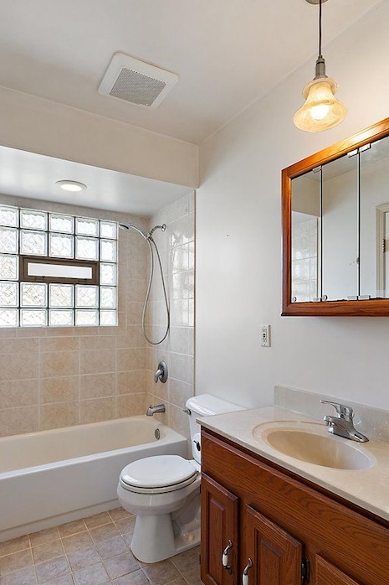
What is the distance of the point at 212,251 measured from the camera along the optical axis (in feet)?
7.96

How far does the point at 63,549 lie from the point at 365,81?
108 inches

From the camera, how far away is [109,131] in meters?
2.29

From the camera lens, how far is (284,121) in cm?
188

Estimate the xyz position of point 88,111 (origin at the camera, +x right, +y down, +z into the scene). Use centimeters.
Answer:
(-61, -105, 221)

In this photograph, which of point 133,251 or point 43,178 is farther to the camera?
point 133,251

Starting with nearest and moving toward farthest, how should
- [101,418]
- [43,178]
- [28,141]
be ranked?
[28,141] → [43,178] → [101,418]

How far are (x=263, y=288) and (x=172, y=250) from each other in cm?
119

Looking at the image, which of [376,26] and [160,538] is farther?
[160,538]

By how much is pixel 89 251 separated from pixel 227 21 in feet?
6.76

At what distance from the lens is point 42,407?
2877mm

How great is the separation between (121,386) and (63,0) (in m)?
2.62

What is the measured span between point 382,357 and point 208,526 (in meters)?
1.00

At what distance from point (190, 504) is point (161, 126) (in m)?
2.31

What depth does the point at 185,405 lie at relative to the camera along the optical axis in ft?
8.70

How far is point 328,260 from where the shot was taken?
154 cm

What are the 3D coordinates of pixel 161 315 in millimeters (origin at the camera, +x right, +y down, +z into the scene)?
(-281, 200, 3120)

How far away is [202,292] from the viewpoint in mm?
2529

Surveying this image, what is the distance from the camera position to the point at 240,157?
2194 mm

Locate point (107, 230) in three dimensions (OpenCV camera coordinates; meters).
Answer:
(-0.76, -0.54, 3.26)

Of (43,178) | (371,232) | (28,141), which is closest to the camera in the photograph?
(371,232)

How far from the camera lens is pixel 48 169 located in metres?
2.28

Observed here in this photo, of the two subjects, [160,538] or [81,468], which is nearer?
[160,538]
